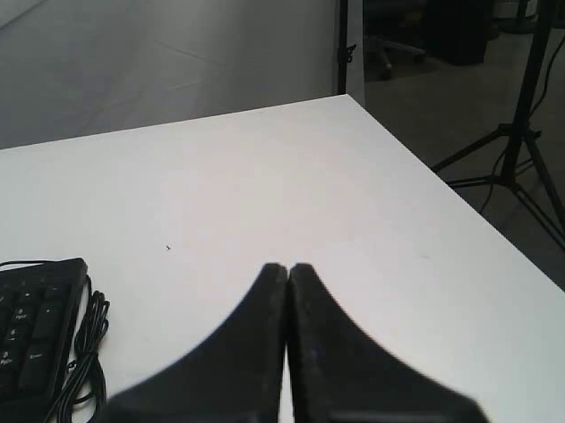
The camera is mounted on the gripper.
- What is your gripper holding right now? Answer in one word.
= Nothing
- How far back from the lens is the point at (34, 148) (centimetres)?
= 58.2
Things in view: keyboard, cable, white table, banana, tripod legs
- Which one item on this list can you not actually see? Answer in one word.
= Banana
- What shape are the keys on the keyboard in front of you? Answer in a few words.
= Roughly square
